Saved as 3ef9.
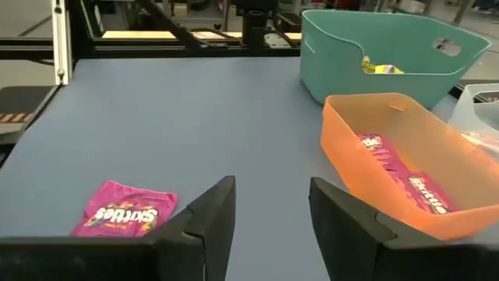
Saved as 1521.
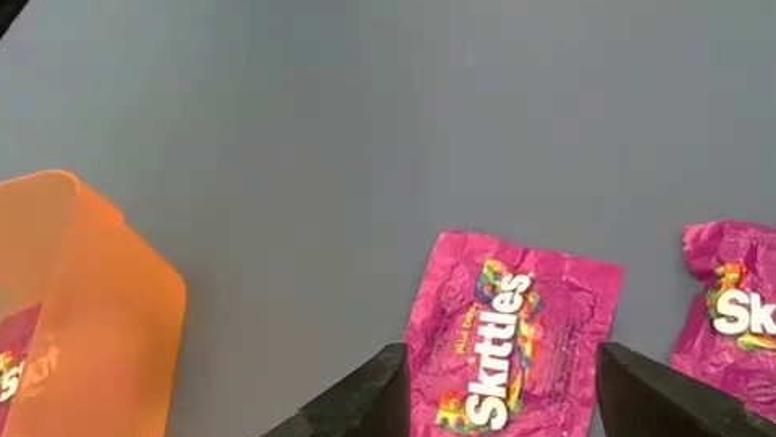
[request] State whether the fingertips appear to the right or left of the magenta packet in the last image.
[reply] left
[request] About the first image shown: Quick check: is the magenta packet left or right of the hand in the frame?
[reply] left
